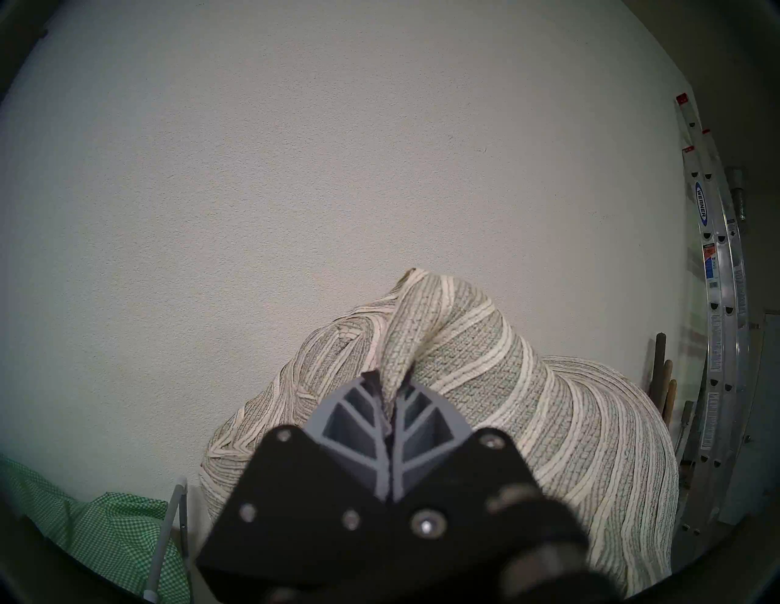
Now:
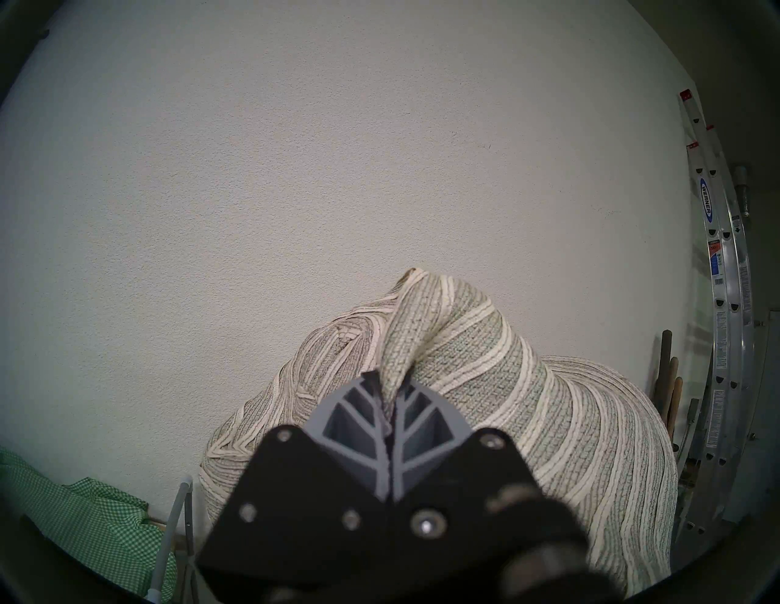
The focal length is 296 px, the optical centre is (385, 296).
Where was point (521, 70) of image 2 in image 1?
[518, 74]
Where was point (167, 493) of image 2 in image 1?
[163, 494]
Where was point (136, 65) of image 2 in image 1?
[133, 66]
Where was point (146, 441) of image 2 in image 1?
[141, 442]
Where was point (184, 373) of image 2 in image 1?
[179, 375]
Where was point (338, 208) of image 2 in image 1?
[335, 211]
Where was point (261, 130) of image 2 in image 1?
[258, 132]
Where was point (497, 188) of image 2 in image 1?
[493, 191]
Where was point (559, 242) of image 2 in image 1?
[554, 245]
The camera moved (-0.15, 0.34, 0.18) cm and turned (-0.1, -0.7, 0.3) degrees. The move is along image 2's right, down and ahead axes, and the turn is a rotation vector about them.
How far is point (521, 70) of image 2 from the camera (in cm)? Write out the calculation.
Match in image 1: (518, 74)
Lens distortion: too large to triangulate
Estimated depth ≈ 67.8 cm
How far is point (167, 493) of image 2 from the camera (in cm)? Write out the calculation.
Match in image 1: (163, 494)
Lens distortion: too large to triangulate
Estimated depth ≈ 43.0 cm
